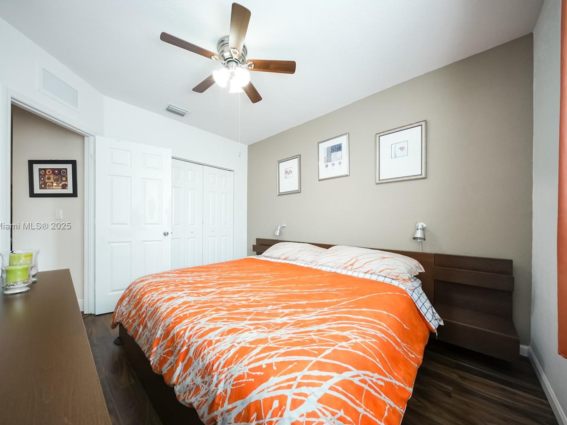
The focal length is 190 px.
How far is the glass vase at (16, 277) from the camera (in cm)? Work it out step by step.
Edge pixels: (1, 279), (31, 279)
Actual span ≈ 11.5 cm
Span in the image = 31 - 1 = 30 px
Distance from the camera = focal length × actual span / span in the image = 190 × 11.5 / 30 = 72.8 cm
